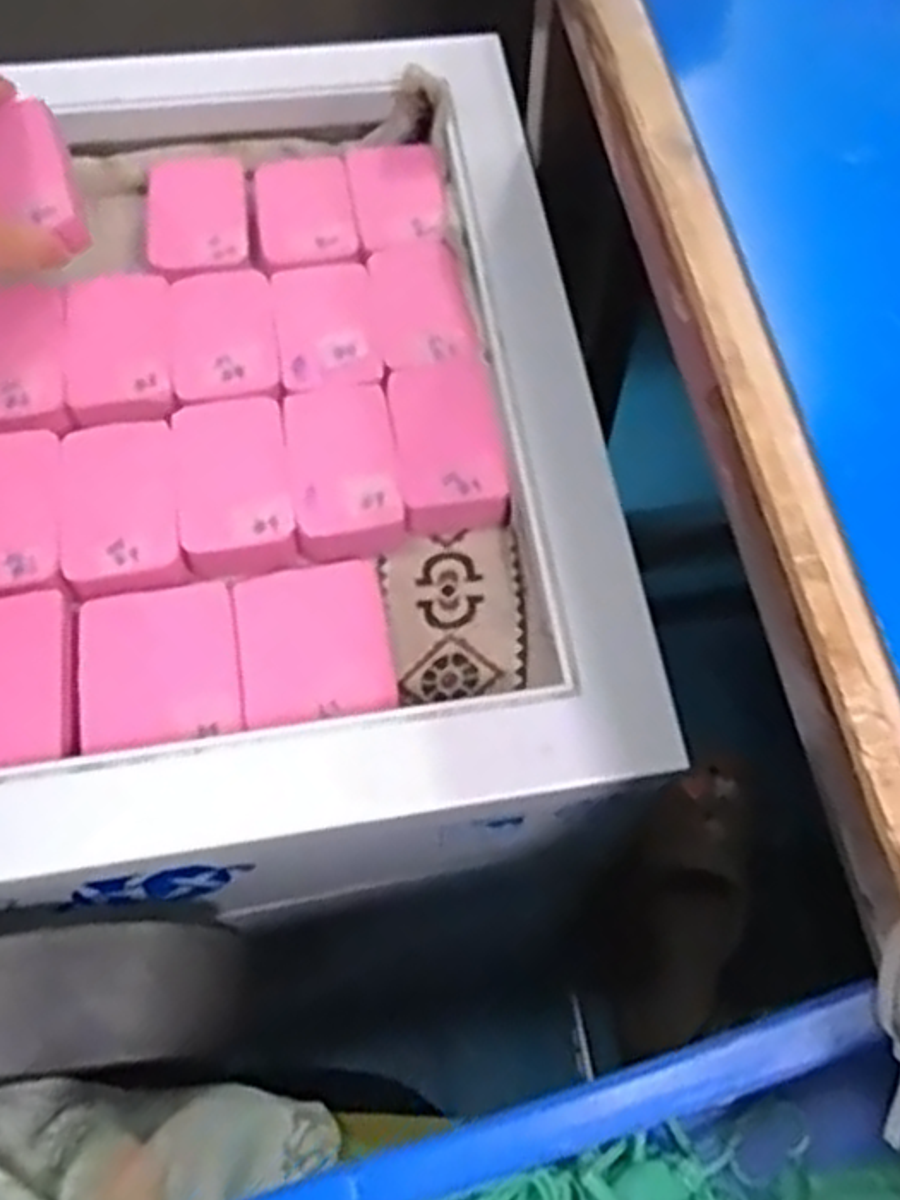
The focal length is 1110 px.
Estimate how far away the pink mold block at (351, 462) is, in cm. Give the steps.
Edges: (332, 385), (355, 558)
True span ≈ 7.6 cm
Apparent span = √((355 − 332)² + (558 − 385)²) = 175 px
Depth = focal length × true span ÷ apparent span = 1110 × 7.6 ÷ 175 = 48.2 cm
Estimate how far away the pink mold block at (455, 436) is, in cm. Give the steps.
Edges: (434, 363), (464, 530)
True span ≈ 7.6 cm
Apparent span = √((464 − 434)² + (530 − 363)²) = 170 px
Depth = focal length × true span ÷ apparent span = 1110 × 7.6 ÷ 170 = 49.6 cm
